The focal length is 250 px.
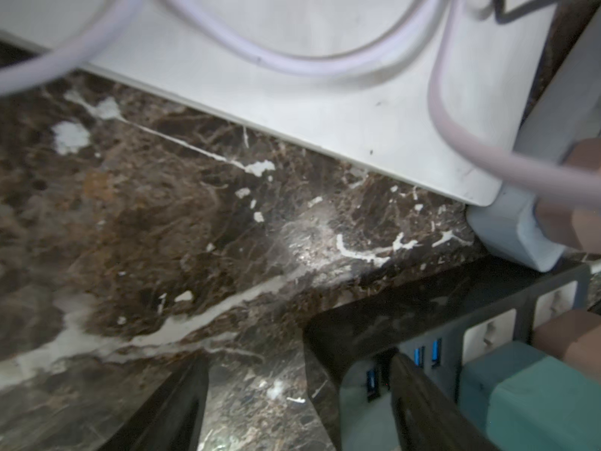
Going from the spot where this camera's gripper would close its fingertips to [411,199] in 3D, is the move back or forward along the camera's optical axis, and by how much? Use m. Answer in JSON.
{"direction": "forward", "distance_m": 0.028}

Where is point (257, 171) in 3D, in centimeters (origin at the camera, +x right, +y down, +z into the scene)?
(-1.6, -1.9, 9.3)

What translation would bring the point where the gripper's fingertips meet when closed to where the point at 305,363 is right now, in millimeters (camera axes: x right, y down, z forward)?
(4, 9, 20)

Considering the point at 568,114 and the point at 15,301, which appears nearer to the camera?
the point at 15,301

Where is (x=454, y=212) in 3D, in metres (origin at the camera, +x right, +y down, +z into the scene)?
(0.081, -0.006, 0.136)

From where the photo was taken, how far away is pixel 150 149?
0.261ft

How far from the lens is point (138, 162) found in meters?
0.08

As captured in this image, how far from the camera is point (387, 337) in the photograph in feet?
0.32

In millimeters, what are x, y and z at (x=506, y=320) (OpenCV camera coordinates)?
(94, 40, 117)

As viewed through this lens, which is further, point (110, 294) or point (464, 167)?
point (464, 167)

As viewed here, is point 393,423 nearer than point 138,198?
No

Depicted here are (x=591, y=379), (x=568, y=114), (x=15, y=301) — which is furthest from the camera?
(x=568, y=114)

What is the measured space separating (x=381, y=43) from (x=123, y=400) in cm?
15.1

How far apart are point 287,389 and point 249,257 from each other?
64mm

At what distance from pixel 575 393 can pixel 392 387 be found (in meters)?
0.07

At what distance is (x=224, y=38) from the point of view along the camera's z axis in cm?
7.1

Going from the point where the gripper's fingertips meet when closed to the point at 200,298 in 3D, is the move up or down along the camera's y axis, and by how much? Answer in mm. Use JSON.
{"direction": "up", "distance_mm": 25}

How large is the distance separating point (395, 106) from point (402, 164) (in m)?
0.02

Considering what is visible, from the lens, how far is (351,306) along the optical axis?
118mm

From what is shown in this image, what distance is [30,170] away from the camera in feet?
0.23

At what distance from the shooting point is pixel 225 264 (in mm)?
95

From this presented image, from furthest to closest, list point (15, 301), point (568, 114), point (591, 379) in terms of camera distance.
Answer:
point (568, 114), point (591, 379), point (15, 301)

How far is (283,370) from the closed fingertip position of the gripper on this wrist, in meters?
0.02

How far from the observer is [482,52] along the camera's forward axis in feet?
0.35

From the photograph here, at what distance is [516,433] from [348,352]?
6.5 cm

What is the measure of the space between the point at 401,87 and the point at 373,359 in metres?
0.09

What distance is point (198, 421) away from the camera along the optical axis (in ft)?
0.29
